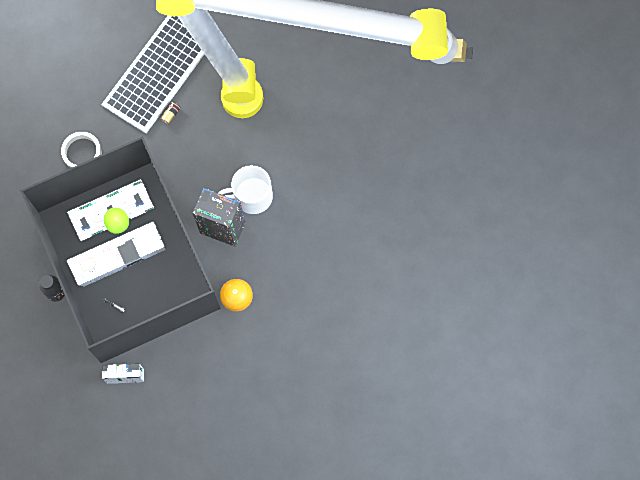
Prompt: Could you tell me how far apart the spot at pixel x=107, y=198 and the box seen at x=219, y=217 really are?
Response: 1 foot

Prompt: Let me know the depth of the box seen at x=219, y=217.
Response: 10 feet

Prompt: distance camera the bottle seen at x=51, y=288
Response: 10 feet

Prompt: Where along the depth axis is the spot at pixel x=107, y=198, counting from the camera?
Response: 11 feet

